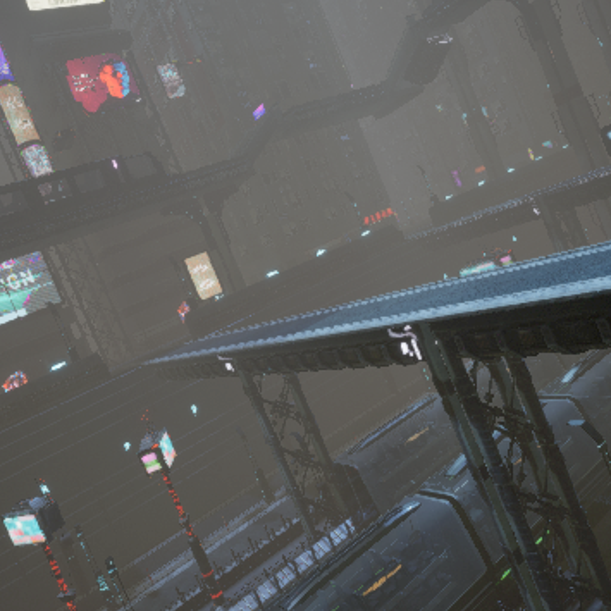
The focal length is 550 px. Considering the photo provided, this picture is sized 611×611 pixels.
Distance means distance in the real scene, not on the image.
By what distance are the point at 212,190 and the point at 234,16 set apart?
25545 millimetres

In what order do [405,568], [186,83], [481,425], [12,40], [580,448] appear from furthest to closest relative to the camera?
[186,83], [12,40], [580,448], [405,568], [481,425]

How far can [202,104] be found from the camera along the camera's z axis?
201ft

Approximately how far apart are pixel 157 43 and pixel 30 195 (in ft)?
117

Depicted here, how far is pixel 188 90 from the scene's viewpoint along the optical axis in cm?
6217

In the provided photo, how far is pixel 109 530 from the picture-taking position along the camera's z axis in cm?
3599

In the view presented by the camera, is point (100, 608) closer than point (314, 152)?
Yes

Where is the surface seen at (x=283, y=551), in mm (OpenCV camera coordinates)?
(-1439, 13838, 31117)

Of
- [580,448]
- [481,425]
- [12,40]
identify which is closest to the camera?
[481,425]

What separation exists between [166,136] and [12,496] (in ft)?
115

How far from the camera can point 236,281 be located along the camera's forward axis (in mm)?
47840

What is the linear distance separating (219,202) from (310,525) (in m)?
29.3

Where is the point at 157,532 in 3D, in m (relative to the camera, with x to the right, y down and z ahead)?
(-10.65, 16.13, 38.03)

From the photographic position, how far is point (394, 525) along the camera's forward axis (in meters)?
20.0

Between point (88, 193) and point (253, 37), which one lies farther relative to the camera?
point (253, 37)

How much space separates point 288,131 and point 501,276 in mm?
39521

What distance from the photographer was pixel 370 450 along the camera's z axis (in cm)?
4077

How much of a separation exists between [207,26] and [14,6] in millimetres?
19335

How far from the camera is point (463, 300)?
16.4 meters

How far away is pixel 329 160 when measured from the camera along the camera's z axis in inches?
2620

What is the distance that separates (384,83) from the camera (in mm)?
57188

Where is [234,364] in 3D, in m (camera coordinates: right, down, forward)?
(-3.96, 3.16, 29.52)
